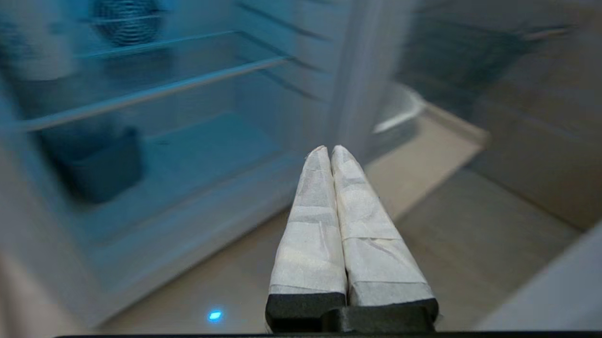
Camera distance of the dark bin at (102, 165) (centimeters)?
Looking through the camera, the dark bin at (102, 165) is about 39.0 centimetres away.
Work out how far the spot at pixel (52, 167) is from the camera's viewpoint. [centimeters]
As far as I can tell, the spot at pixel (52, 167) is 37.1 centimetres from the camera.
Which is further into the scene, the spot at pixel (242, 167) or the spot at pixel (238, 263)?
Between the spot at pixel (242, 167) and the spot at pixel (238, 263), the one lying at greater depth is the spot at pixel (242, 167).
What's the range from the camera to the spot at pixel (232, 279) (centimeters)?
From the viewpoint of this photo, the spot at pixel (232, 279) is 41.1 centimetres away.
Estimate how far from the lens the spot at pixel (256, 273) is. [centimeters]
The spot at pixel (256, 273) has a depth from the camera of 42.1 centimetres.
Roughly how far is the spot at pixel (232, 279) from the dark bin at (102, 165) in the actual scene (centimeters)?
The dark bin at (102, 165) lies at a distance from the spot at pixel (232, 279) of about 22.0 centimetres.
